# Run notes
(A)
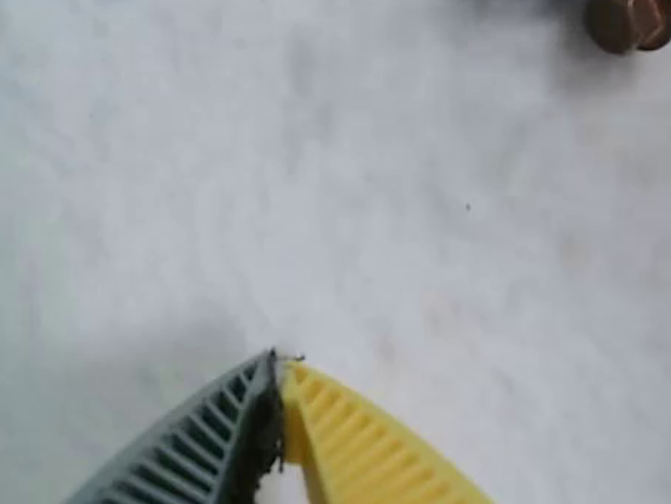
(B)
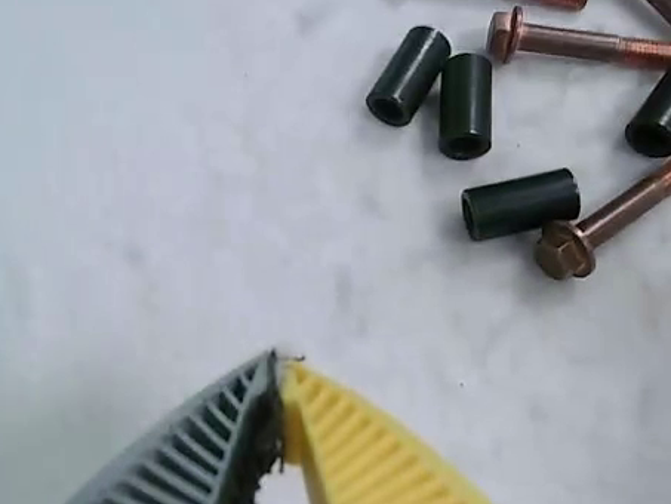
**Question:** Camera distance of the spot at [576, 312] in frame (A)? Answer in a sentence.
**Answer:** The spot at [576, 312] in frame (A) lies at roughly 132mm from the camera.

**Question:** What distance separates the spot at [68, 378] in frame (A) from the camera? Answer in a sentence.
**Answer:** The estimated depth of the spot at [68, 378] in frame (A) from the camera is 132mm.

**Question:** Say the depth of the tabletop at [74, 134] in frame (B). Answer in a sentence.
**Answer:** The tabletop at [74, 134] in frame (B) has a depth from the camera of 230mm.

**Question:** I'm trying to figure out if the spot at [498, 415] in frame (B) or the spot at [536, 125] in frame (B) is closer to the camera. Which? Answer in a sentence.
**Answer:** Between the spot at [498, 415] in frame (B) and the spot at [536, 125] in frame (B), the one closer to the camera is the spot at [498, 415] in frame (B).

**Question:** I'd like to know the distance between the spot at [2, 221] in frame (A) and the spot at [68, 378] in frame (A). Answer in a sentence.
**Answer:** distance from the spot at [2, 221] in frame (A) to the spot at [68, 378] in frame (A) is roughly 35mm

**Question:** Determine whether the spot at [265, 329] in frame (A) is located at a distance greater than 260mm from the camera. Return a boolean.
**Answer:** false

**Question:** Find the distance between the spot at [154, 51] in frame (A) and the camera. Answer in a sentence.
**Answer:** The camera sees the spot at [154, 51] in frame (A) at a depth of 139mm.

